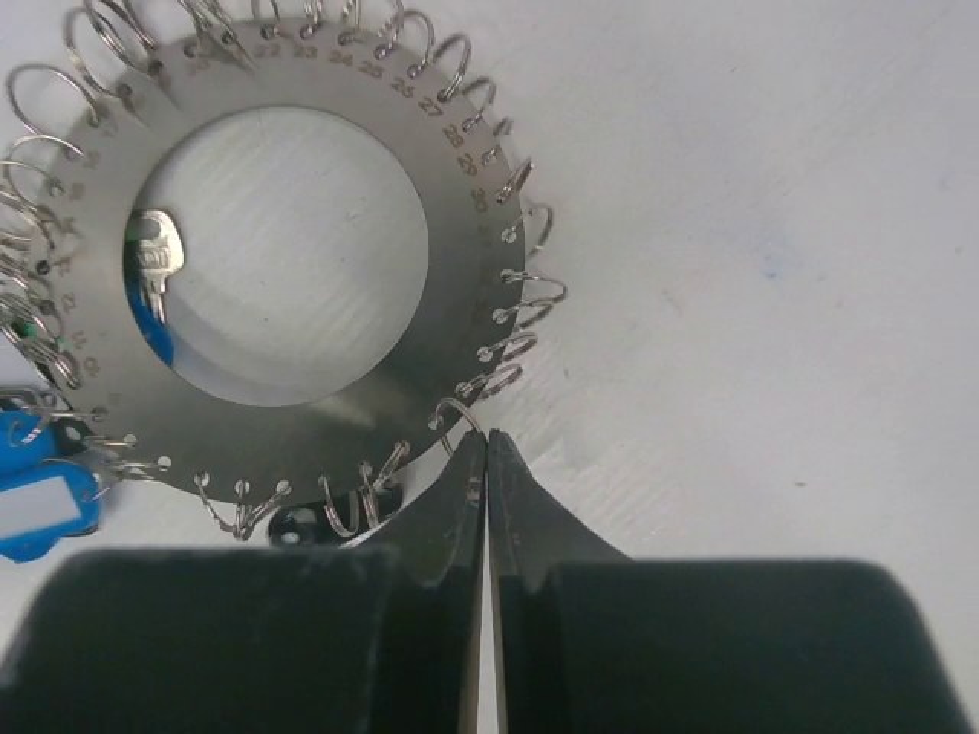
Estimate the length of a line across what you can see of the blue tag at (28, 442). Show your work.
Real span ≈ 1.5 cm
Endpoints: (28, 415), (28, 468)
Span in the image = 468 - 415 = 53 px
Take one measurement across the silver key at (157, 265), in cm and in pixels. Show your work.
Real span ≈ 1.2 cm
Endpoints: (140, 268), (182, 262)
Span in the image = √((182 - 140)² + (268 - 262)²) = 42 px
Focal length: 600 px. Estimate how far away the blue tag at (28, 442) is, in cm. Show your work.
Distance = focal length · real span / span in the image = 600 · 1.5 / 53 = 17.0 cm
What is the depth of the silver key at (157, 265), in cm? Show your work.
Distance = focal length · real span / span in the image = 600 · 1.2 / 42 = 17.1 cm
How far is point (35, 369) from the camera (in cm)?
16.9
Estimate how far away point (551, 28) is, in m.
0.186
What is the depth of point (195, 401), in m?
0.180
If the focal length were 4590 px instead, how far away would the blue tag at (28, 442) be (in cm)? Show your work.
Distance = focal length · real span / span in the image = 4590 · 1.5 / 53 = 129.9 cm
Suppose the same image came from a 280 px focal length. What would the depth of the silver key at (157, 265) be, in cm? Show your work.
Distance = focal length · real span / span in the image = 280 · 1.2 / 42 = 8.0 cm
